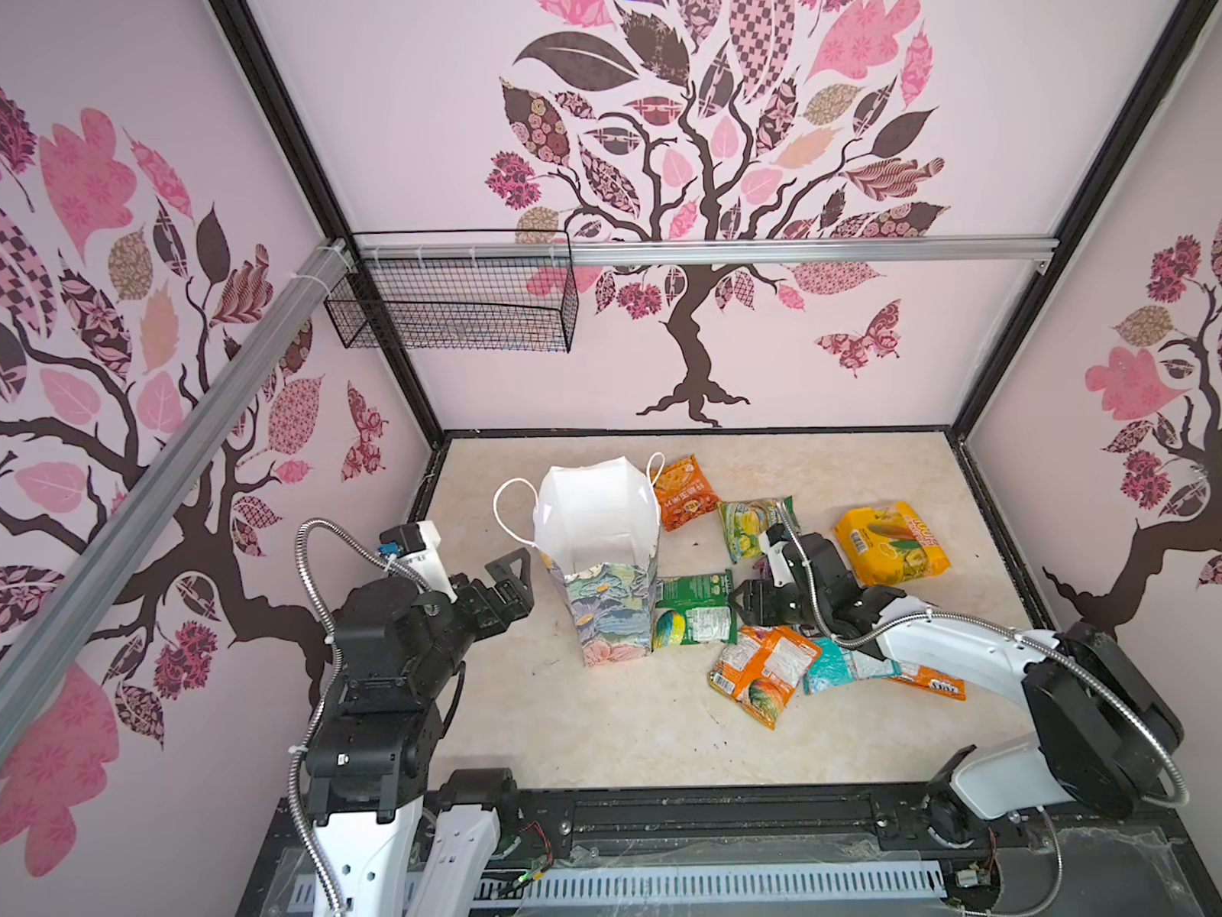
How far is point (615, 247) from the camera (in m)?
0.951
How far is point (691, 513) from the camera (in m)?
1.066
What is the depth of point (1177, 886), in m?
0.712
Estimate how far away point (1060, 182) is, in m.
0.893
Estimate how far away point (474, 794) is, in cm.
64.7
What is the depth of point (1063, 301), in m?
0.980
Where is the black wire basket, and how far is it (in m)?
(495, 303), 0.814 m
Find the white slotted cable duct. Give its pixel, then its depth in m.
(903, 876), 0.721 m
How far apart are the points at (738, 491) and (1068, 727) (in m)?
0.738
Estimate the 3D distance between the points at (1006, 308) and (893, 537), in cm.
50.7
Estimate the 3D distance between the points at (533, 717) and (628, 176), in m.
0.854
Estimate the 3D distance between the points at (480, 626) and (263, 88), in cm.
76.2
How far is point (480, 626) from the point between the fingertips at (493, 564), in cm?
10.3
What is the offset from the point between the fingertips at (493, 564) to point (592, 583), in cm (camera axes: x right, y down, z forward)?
11.0, 3.4, 6.4
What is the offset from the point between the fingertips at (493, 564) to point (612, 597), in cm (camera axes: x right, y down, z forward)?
13.1, 6.3, 10.8
